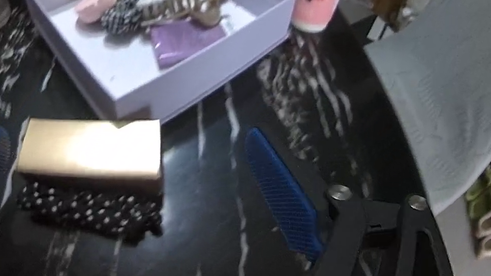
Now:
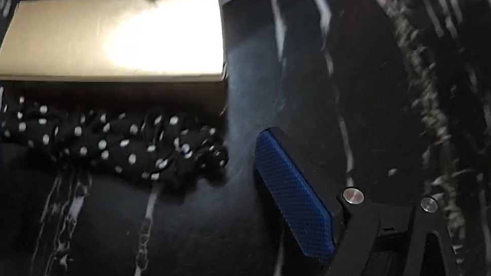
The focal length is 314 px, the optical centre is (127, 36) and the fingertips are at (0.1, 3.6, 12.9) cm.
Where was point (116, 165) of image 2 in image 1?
[96, 224]
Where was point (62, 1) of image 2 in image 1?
[60, 123]
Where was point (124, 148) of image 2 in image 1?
[101, 214]
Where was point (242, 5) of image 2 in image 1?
[177, 123]
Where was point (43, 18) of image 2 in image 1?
[47, 134]
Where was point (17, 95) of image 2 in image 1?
[32, 181]
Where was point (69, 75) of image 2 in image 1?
[66, 172]
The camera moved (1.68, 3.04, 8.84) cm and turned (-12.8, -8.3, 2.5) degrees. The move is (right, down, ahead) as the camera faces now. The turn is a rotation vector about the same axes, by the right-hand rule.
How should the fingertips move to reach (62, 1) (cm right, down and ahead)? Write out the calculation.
Same point in image 1: (60, 123)
Lens distortion: too large to triangulate
Estimated depth: about 14.5 cm
Right of the camera = (x - centre x) * depth / focal length = (62 - 127) * 14.5 / 314 = -3.0 cm
Down from the camera = (y - centre y) * depth / focal length = (1 - 36) * 14.5 / 314 = -1.6 cm
Offset = (right, down, depth) - fingertips = (-3.0, -1.6, 14.5) - (0.1, 3.6, 12.9) = (-3.1, -5.2, 1.6) cm
Would the fingertips close on that exact spot? no
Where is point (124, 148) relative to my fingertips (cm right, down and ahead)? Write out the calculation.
Same point in image 1: (101, 214)
Lens distortion: too large to triangulate
Estimated depth: about 11.5 cm
Right of the camera: about -0.1 cm
Down from the camera: about 4.3 cm
Offset = (right, down, depth) - fingertips = (-0.1, 4.3, 11.5) - (0.1, 3.6, 12.9) = (-0.2, 0.7, -1.4) cm
Would the fingertips close on that exact spot? yes
